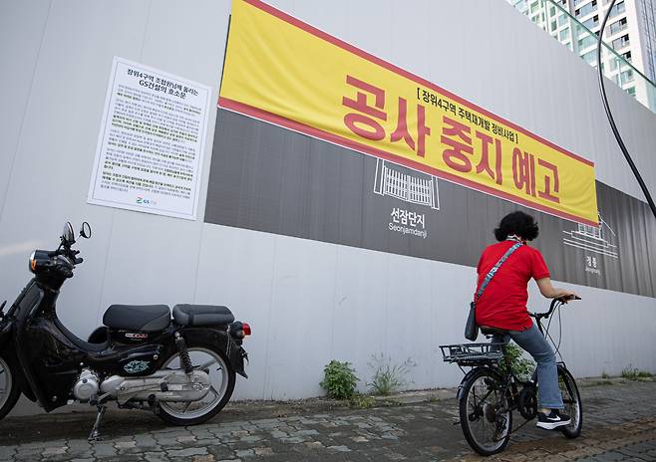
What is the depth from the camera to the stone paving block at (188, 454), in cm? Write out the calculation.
Edge pixels: (167, 455), (207, 451)
Real size parallel to the image plane ≈ 23.4 cm
Size in pixels = √((207 - 167)² + (455 - 451)²) = 40 px
Focal length ≈ 420 px
Depth = focal length · real size / size in pixels = 420 · 23.4 / 40 = 245.7 cm
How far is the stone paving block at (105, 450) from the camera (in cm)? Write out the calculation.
Edge pixels: (94, 450), (116, 450)
Real size parallel to the image plane ≈ 13.0 cm
Size in pixels = 116 - 94 = 22 px
Depth = focal length · real size / size in pixels = 420 · 13.0 / 22 = 248.2 cm
